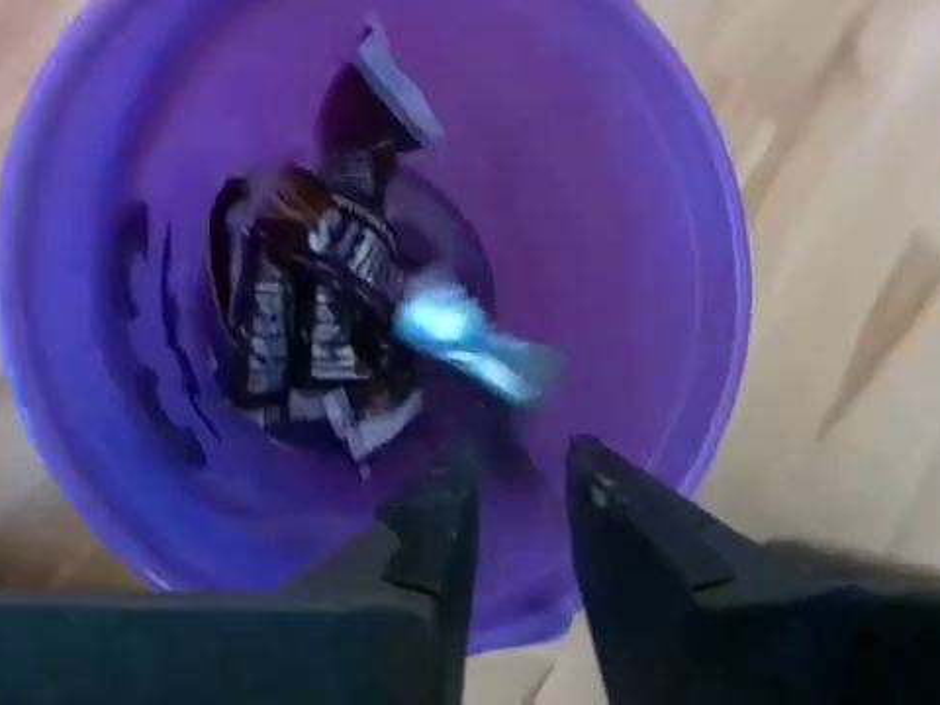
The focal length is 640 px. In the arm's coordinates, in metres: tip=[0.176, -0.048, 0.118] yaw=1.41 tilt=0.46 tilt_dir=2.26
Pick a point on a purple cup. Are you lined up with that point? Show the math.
Purple cup: pixel (682, 177)
Going straight down, the gripper lands at: (405, 416)
Error right in the picture ~ 0.047 m
Error up in the picture ~ 0.060 m
Picture right, in the arm's axes = (cos(yaw), sin(yaw)) = (cos(1.41), sin(1.41)) = (0.160, 0.987)
Picture up, in the arm's axes = (-sin(yaw), cos(yaw)) = (-0.987, 0.160)
Move = error right * picture right + error up * picture up = 0.047 * (0.160, 0.987) + 0.060 * (-0.987, 0.160) = (-0.052, 0.056) m
Target = tip + move = (0.176, -0.048) + (-0.052, 0.056) = (0.124, 0.008) m
Distance to move = sqrt((-0.052)**2 + 0.056**2) = 0.076 m
Lined up (within 0.02 m)? 0.076 >= 0.02, so no
